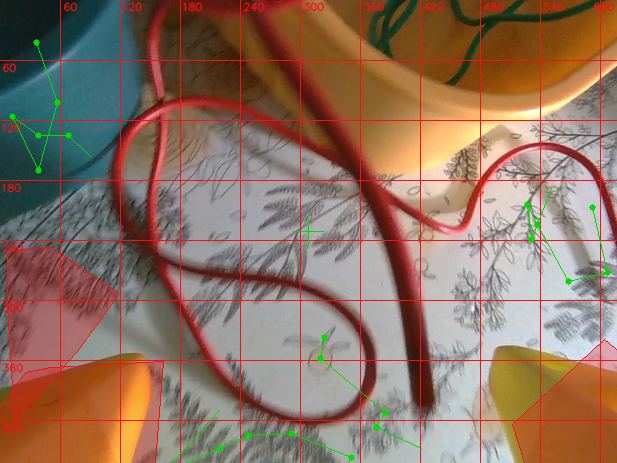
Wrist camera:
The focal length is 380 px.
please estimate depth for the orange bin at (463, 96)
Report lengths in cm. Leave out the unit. 8.4
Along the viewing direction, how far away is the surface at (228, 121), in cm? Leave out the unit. 14.4
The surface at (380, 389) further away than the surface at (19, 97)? Yep.
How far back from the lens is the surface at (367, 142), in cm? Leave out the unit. 12.1
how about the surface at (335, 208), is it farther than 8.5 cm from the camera Yep.
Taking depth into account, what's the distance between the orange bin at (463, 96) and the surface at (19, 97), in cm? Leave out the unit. 8.9
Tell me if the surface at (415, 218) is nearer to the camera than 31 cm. Yep.
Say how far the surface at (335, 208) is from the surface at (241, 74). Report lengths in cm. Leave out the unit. 6.6
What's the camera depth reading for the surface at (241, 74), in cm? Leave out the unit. 15.0
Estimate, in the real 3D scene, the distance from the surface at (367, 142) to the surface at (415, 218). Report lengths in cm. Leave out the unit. 4.2
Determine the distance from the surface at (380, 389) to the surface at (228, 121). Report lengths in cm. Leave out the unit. 11.2
